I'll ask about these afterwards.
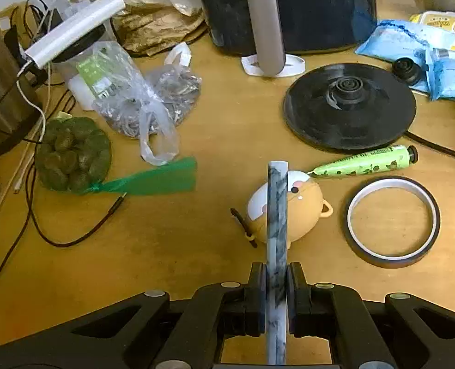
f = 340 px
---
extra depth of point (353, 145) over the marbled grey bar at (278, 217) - 16.5 cm
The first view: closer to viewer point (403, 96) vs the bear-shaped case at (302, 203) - The bear-shaped case at (302, 203)
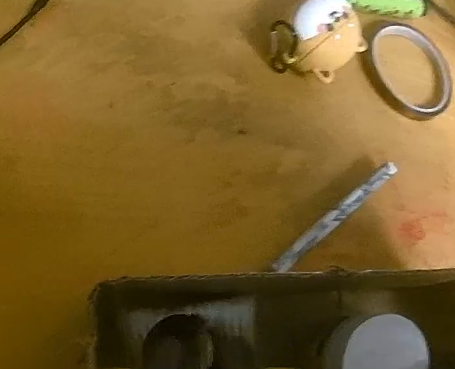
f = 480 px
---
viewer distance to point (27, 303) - 22.3 cm
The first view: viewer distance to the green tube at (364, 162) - 25.7 cm
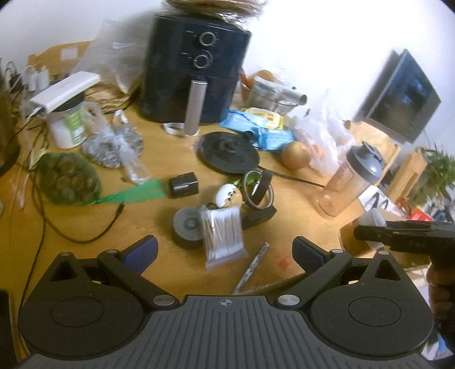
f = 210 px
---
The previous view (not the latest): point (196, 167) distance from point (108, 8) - 12.0 cm
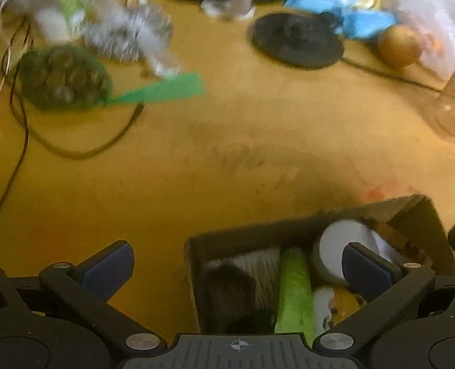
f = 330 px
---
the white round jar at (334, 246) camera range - 22.7 cm
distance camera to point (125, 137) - 34.5 cm
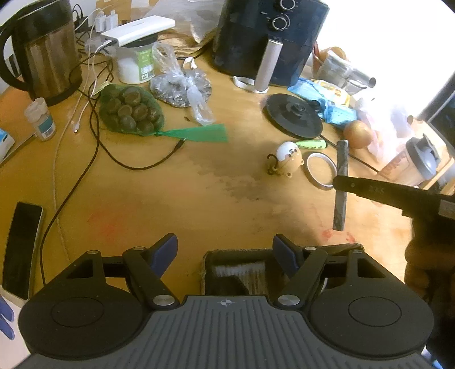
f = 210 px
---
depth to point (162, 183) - 27.3 cm
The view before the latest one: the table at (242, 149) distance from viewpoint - 34.9 cm
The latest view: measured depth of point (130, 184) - 26.3 cm
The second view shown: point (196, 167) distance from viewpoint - 27.2 cm
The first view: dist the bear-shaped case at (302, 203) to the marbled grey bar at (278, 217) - 12.6 cm
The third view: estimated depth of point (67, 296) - 5.0 cm
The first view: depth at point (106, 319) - 7.5 cm
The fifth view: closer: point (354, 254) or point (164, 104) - Point (354, 254)
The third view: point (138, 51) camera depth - 39.2 cm
